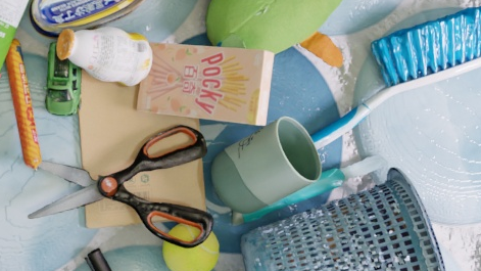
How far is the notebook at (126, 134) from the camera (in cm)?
112.5
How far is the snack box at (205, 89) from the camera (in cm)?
107.3
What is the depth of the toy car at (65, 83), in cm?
110.1
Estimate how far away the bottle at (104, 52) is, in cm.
107.7
